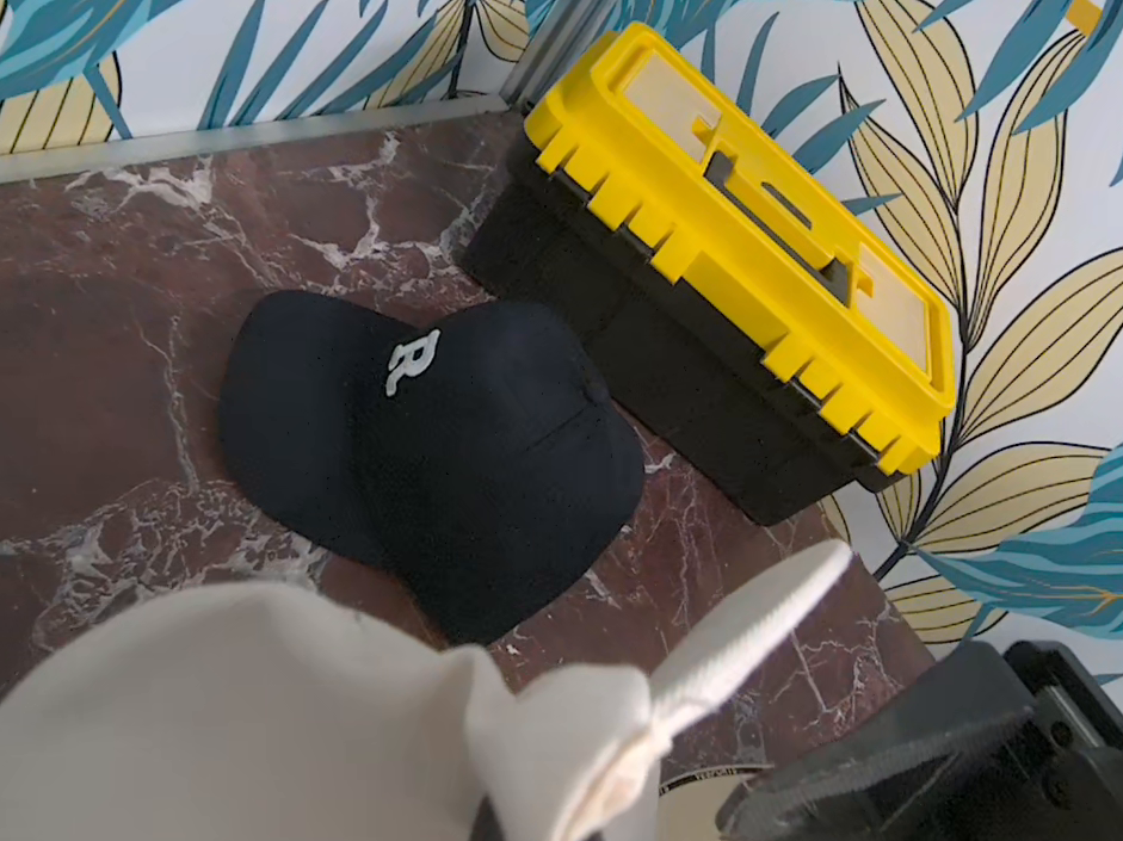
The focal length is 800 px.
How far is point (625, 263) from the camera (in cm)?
54.6
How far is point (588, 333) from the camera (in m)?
0.61
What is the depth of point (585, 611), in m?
0.52
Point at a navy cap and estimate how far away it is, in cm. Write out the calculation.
Location: (443, 445)
Opposite edges: (254, 307), (606, 548)
Span in the image = sqrt((606 - 254)^2 + (548 - 307)^2) = 427 px
Physical span ≈ 24.2 cm
Distance = focal length * physical span / span in the image = 800 * 24.2 / 427 = 45.3 cm
